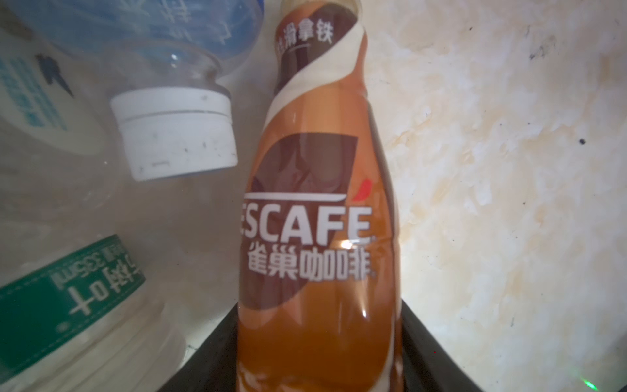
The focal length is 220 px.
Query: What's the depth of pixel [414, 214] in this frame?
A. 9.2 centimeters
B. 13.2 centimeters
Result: B.
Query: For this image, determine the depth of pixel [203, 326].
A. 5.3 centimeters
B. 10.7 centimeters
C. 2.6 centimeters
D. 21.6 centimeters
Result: B.
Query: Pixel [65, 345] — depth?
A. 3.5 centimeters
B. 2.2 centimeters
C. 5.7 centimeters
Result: C.
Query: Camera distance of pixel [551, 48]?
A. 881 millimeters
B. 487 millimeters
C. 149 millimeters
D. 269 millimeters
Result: C.
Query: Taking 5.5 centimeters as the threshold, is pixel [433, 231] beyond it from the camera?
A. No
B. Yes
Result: B.
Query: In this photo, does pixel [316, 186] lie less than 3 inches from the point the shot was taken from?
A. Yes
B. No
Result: A.
